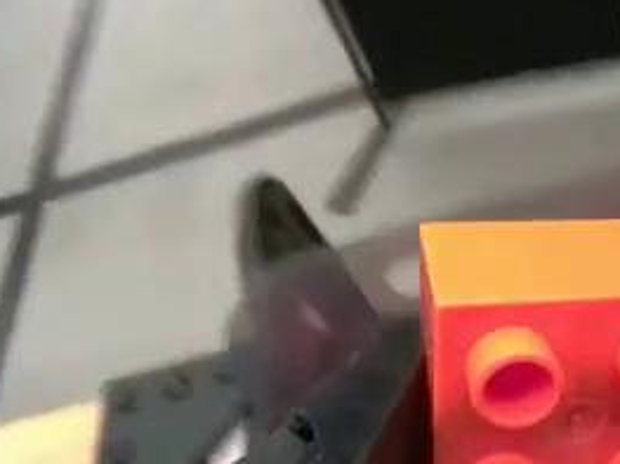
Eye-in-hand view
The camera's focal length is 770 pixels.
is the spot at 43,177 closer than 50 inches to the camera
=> no
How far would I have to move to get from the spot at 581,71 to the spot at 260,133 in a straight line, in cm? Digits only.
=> 74.8
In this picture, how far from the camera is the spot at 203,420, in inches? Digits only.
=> 10.5
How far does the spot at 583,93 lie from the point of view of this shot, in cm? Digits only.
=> 145.1
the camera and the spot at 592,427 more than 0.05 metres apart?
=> yes
